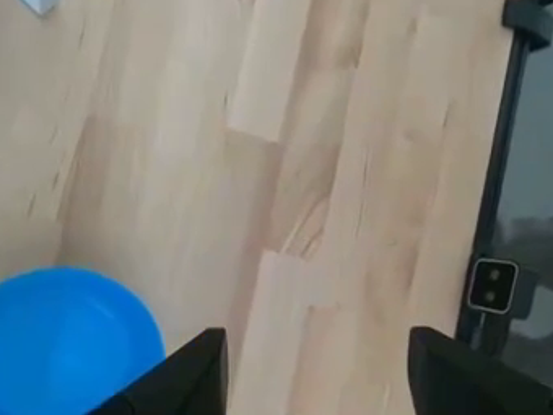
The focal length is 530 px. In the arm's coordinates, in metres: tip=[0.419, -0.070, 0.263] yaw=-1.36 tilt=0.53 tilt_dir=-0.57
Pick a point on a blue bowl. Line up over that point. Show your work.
Blue bowl: at (54, 340)
Spot straight below the gripper: (139, 301)
Offset right in the picture ≈ -0.054 m
Offset up in the picture ≈ -0.024 m
Picture right, in the arm's axes = (cos(yaw), sin(yaw)) = (cos(-1.36), sin(-1.36)) = (0.209, -0.978)
Picture up, in the arm's axes = (-sin(yaw), cos(yaw)) = (0.978, 0.209)
Move = offset right × picture right + offset up × picture up = -0.054 × (0.209, -0.978) + (-0.024) × (0.978, 0.209) = (-0.035, 0.048) m
Target = tip + move = (0.419, -0.070) + (-0.035, 0.048) = (0.384, -0.022) m
Length of the move = √((-0.035)² + 0.048²) = 0.059 m
Already lined up (within 0.02 m)? 0.059 ≥ 0.02, so no
